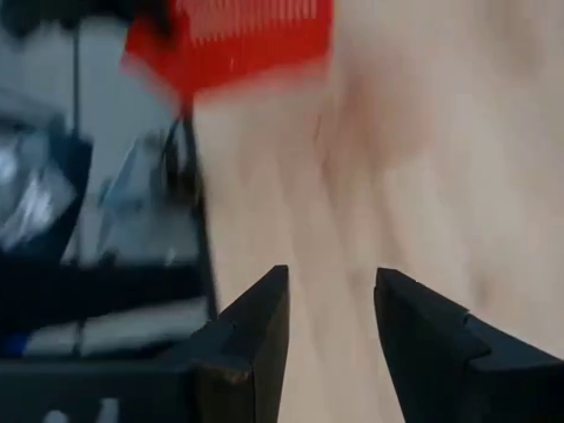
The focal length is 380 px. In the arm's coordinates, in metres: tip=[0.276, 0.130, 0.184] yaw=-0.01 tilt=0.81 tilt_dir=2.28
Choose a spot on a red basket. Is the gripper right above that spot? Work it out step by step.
Red basket: pixel (192, 62)
Going straight down, the gripper lands at: (476, 291)
Error right in the picture ≈ -0.175 m
Error up in the picture ≈ 0.179 m
Picture right, in the arm's axes = (cos(yaw), sin(yaw)) = (cos(-0.01), sin(-0.01)) = (1.000, -0.010)
Picture up, in the arm's axes = (-sin(yaw), cos(yaw)) = (0.010, 1.000)
Move = error right × picture right + error up × picture up = -0.175 × (1.000, -0.010) + 0.179 × (0.010, 1.000) = (-0.173, 0.181) m
Target = tip + move = (0.276, 0.130) + (-0.173, 0.181) = (0.103, 0.311) m
Distance to move = √((-0.173)² + 0.181²) = 0.250 m
Lined up (within 0.02 m)? 0.250 ≥ 0.02, so no
